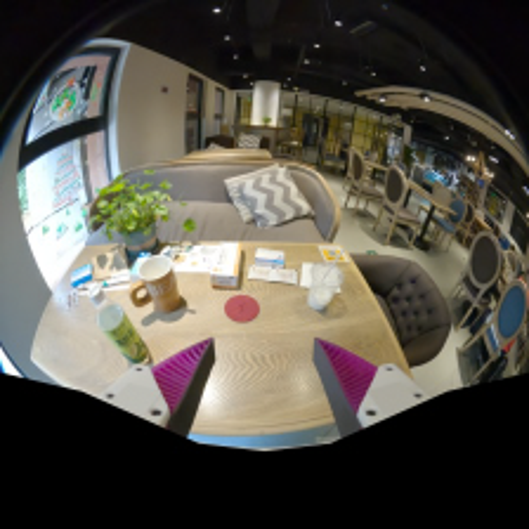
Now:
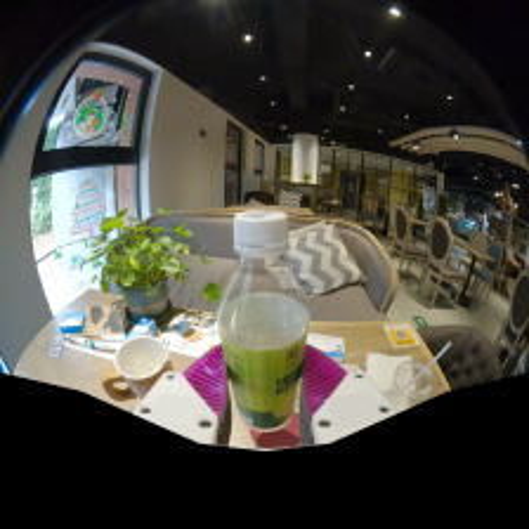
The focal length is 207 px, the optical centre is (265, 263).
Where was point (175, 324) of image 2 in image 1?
[165, 253]
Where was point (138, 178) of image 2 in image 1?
[107, 142]
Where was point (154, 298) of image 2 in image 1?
[148, 236]
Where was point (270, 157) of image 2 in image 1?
[230, 101]
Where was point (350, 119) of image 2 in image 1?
[315, 69]
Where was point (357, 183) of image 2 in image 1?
[320, 125]
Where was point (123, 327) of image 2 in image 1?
[126, 263]
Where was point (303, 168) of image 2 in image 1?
[263, 112]
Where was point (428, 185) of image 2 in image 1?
[394, 134]
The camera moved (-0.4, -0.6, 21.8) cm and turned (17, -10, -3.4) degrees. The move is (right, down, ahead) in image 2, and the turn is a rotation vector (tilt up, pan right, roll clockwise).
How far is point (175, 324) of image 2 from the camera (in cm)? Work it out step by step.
In image 1: (165, 253)
Lens distortion: too large to triangulate
Depth ≈ 48.4 cm
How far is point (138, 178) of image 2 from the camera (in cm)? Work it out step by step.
In image 1: (107, 142)
Lens distortion: too large to triangulate
Depth ≈ 150.8 cm
